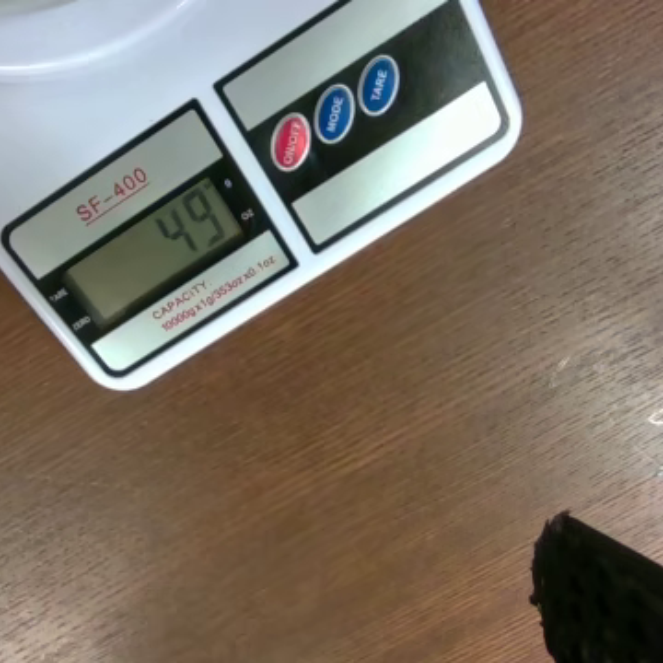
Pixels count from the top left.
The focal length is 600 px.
1. How much distance separates the camera from the display? I need it in inches. Round it. Number only.
7
2. What's the physical length of the display? I need it in inches. Round it. Number only.
2
3. Quick one: is the display under 0.3 in wide? Reply YES or NO.
NO
